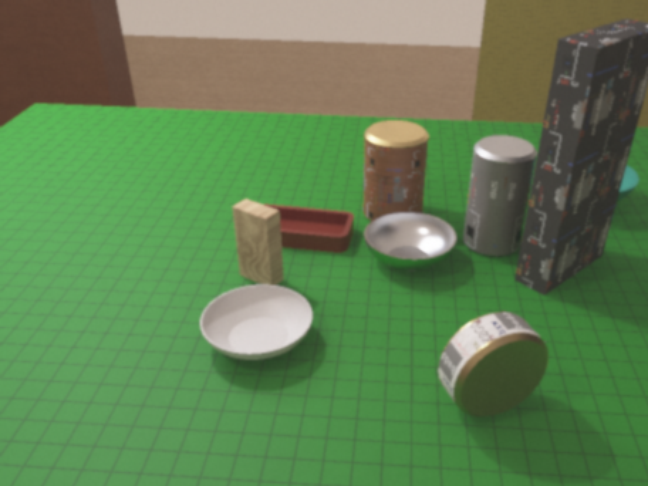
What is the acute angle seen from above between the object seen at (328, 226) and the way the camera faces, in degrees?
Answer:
77 degrees
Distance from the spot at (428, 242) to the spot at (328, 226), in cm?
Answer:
12.1 centimetres
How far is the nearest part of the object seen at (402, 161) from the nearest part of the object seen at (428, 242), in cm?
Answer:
1.6 centimetres
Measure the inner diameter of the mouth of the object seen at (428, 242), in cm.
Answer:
9.6 centimetres
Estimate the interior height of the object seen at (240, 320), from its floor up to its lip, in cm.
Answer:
2.3 centimetres
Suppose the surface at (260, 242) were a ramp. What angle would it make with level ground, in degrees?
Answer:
90 degrees
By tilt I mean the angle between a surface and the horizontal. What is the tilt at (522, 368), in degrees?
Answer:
90 degrees
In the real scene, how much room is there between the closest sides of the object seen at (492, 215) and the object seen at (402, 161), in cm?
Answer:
6.1 centimetres
